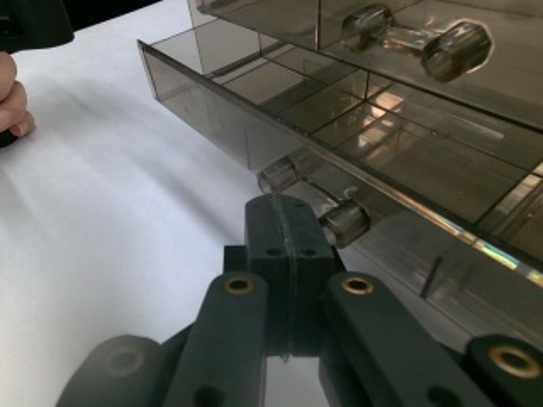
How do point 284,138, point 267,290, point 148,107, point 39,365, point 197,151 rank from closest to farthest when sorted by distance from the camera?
1. point 267,290
2. point 284,138
3. point 39,365
4. point 197,151
5. point 148,107

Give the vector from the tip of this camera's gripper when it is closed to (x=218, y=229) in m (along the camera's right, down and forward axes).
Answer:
(-0.025, 0.006, 0.057)

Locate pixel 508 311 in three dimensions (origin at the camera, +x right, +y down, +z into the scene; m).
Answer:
(0.041, 0.019, 0.067)

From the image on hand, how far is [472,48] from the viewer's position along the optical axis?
0.279 feet

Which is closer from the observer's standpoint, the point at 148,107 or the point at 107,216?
the point at 107,216

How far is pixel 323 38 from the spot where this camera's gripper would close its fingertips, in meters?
0.063

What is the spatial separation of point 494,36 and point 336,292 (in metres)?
0.066

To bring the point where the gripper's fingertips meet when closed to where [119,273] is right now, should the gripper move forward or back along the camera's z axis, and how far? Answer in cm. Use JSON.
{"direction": "forward", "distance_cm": 4.4}

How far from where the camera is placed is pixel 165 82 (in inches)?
6.46

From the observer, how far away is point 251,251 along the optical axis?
7.6 centimetres

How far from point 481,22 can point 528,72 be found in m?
0.015

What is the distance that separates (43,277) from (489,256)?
170mm

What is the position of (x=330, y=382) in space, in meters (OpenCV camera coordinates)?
(0.011, 0.033, 0.069)

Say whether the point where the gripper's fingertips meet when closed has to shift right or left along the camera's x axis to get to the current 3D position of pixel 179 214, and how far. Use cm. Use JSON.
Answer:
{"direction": "left", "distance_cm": 4.5}

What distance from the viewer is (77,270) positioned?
0.524 feet

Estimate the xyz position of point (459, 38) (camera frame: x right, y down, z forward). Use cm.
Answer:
(4.2, -3.7, 8.6)

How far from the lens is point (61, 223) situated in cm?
18.1

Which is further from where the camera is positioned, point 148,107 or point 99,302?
point 148,107

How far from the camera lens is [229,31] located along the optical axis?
0.184m

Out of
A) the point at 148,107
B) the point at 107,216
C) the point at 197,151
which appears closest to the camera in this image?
the point at 107,216

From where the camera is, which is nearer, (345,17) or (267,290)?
(267,290)

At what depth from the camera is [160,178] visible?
0.650ft

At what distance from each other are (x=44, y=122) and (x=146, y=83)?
7.9cm

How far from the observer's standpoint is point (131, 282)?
153 millimetres

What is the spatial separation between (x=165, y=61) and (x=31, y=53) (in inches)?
11.31

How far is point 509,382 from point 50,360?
0.145 m

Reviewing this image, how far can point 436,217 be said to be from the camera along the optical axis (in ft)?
0.232
